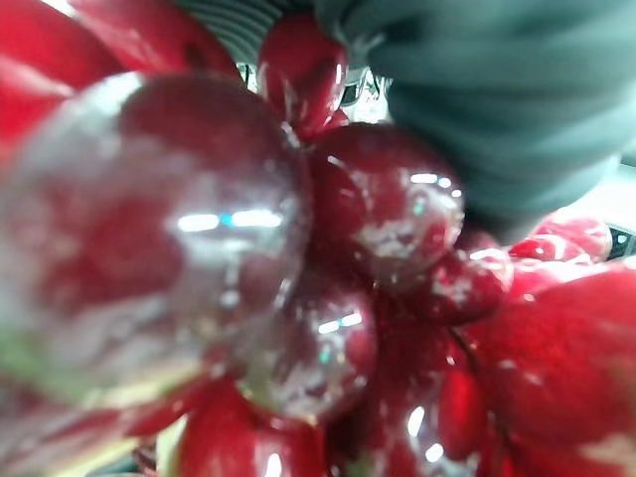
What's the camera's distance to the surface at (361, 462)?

Roughly 60 mm.

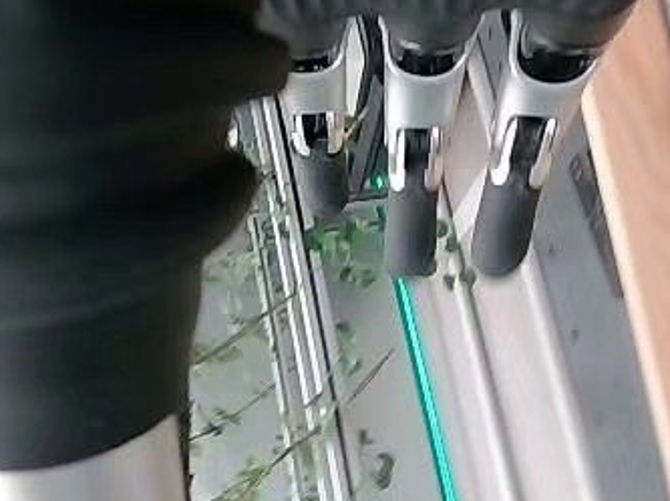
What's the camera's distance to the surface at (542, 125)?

Roughly 153 mm.

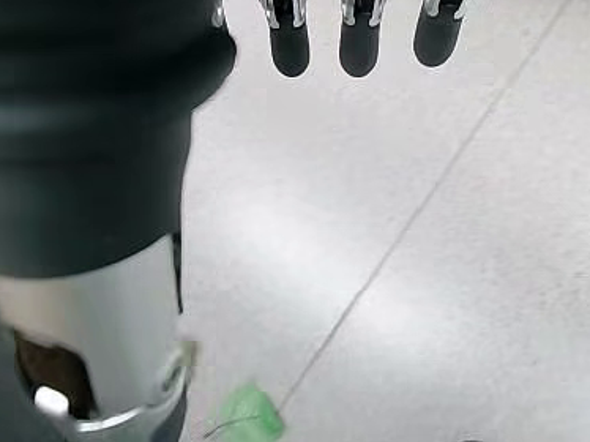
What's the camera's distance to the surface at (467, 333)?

Roughly 508 mm.

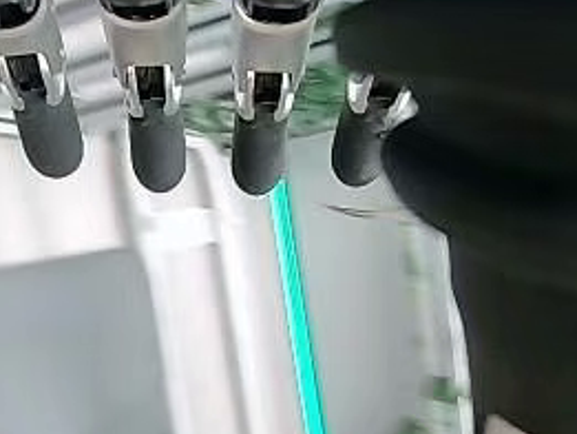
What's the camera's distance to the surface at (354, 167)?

Roughly 167 mm.

